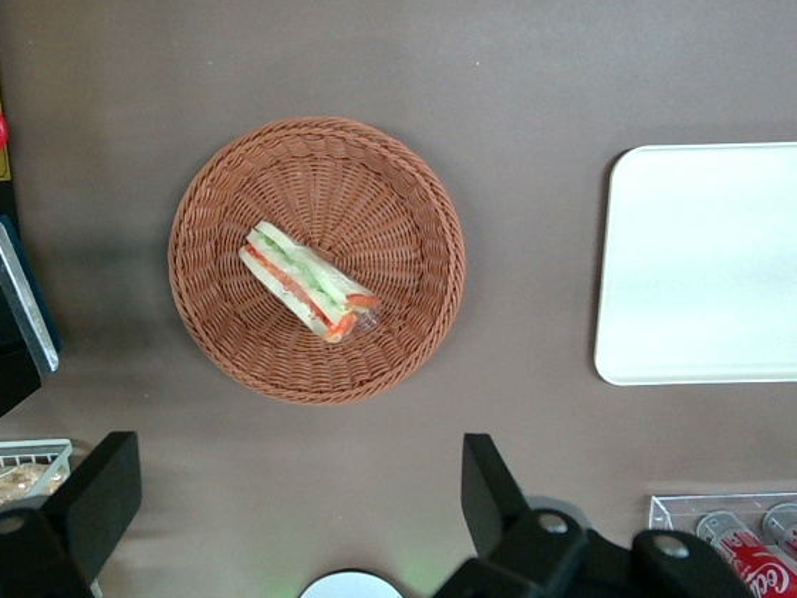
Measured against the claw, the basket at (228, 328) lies left.
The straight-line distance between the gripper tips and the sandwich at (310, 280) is 34.5 cm.
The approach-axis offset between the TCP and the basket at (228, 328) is 42.0 cm.
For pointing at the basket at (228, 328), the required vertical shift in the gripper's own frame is down.
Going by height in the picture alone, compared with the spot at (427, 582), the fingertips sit higher.
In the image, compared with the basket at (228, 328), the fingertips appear lower.
